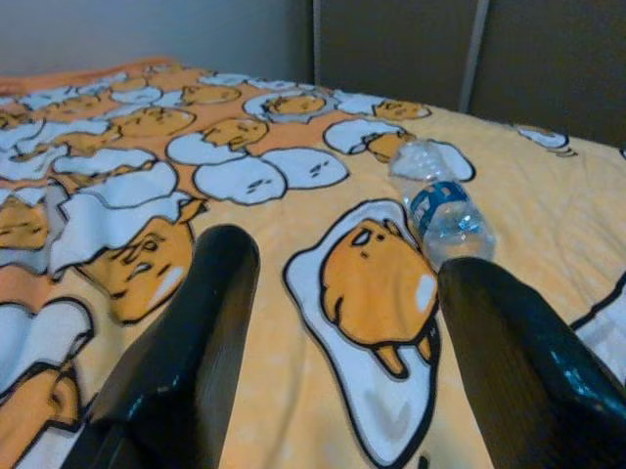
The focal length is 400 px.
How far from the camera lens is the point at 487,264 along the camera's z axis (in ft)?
0.306

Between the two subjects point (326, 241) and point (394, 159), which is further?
point (394, 159)

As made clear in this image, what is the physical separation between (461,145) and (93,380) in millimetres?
537

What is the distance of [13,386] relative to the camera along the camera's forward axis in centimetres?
25.5

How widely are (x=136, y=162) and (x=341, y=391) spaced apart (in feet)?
1.541

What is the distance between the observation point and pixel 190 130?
67.6 cm

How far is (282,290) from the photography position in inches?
13.13

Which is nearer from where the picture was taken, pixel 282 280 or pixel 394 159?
pixel 282 280

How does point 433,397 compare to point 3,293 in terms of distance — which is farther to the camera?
point 3,293

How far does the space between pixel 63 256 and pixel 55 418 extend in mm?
188

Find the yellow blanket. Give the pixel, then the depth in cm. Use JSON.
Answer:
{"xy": [548, 224], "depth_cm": 42.2}

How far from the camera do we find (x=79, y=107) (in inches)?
31.95

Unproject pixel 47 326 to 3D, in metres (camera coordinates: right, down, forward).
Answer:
(-0.202, 0.069, 0.295)

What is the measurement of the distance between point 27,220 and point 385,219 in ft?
1.290

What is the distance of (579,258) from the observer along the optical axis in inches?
14.94

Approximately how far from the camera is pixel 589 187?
1.611 ft

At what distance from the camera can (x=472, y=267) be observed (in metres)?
0.094

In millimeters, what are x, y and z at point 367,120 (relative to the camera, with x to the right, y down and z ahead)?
(86, -195, 677)
